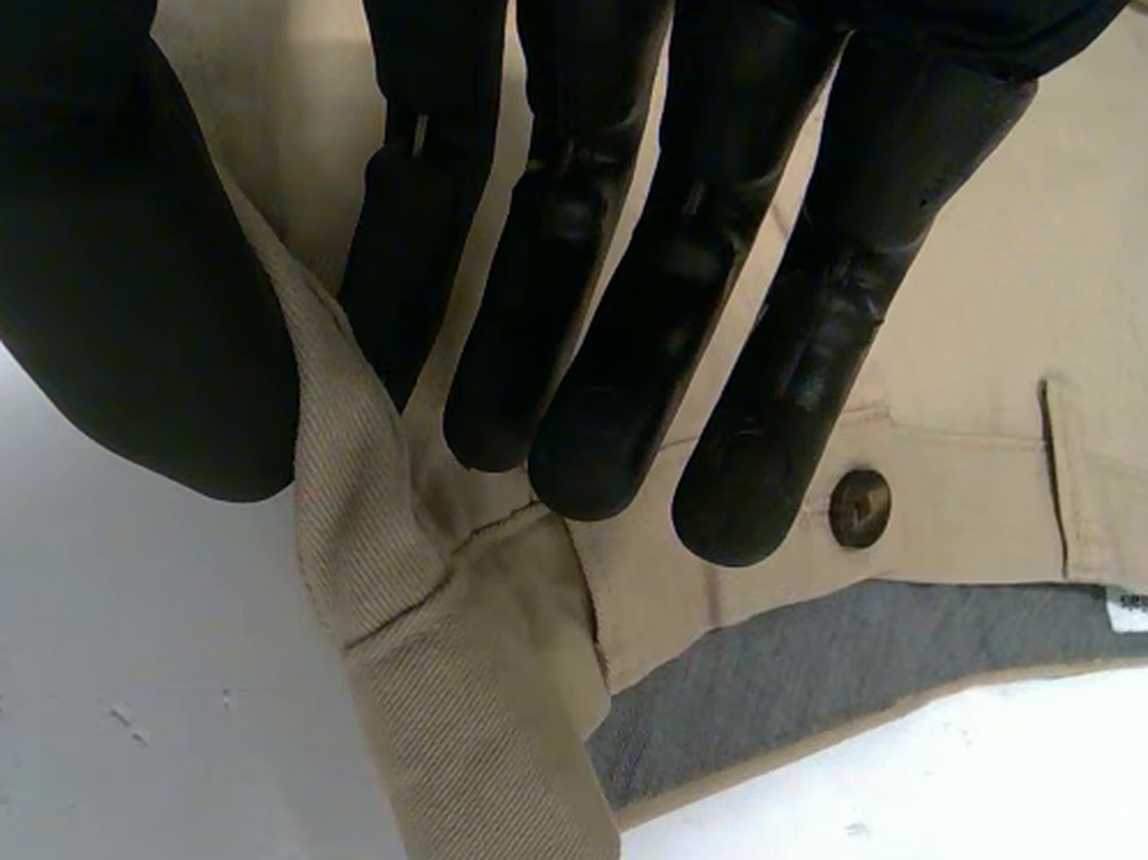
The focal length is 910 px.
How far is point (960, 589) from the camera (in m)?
0.219
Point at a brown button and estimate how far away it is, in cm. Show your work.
Location: (858, 506)
Edges: (859, 469), (859, 547)
Apparent size = 547 − 469 = 78 px
Physical size ≈ 1.9 cm
Depth = focal length × physical size ÷ apparent size = 910 × 1.9 ÷ 78 = 22.2 cm
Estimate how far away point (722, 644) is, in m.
0.186
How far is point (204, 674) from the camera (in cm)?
15.3
